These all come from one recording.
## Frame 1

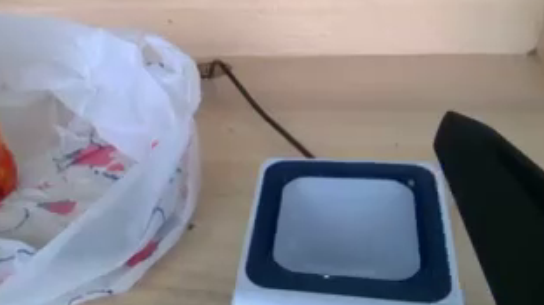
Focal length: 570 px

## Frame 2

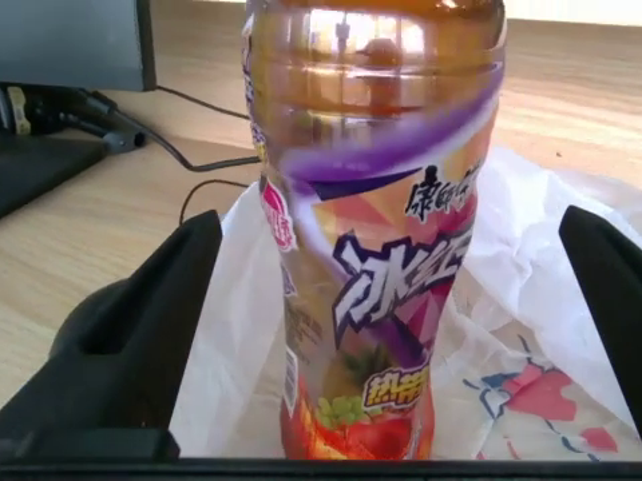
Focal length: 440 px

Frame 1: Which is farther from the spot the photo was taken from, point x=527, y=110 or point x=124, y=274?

Point x=527, y=110 lies farther out.

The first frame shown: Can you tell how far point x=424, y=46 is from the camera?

About 64.6 cm.

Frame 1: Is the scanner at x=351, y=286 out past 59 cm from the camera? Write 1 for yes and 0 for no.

0

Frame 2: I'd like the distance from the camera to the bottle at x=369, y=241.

Its depth is about 10.3 cm.

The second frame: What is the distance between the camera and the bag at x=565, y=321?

The bag at x=565, y=321 sits about 22.7 cm away.

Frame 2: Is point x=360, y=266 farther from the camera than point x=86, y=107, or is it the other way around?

Point x=86, y=107 is the farther one.

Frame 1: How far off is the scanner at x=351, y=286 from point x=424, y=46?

Just about 43.5 cm.

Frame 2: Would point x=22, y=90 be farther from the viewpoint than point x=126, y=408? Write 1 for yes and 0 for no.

1

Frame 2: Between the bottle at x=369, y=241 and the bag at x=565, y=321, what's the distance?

Looks like 17.8 cm.

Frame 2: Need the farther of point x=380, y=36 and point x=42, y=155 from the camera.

I think point x=42, y=155.

